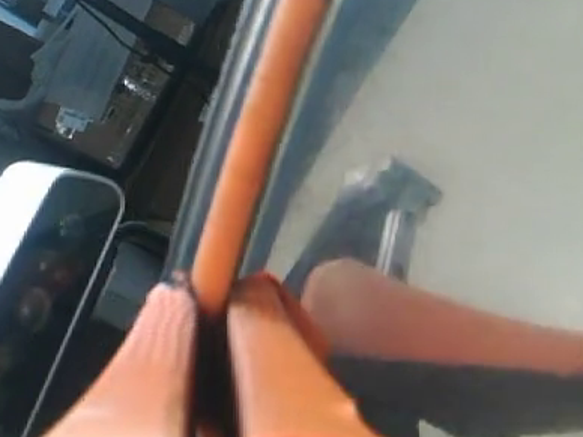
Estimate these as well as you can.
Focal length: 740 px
- What's the depth to the point at (265, 313)?
- Approx. 0.11 m.
- How far do you reckon the point at (138, 104) is from the point at (96, 143)?
- Approx. 0.15 m.
- Estimate depth: the point at (95, 161).
- Approx. 1.91 m.
- I'd like to know which is nearer the camera: the point at (295, 409) or the point at (96, 143).
- The point at (295, 409).
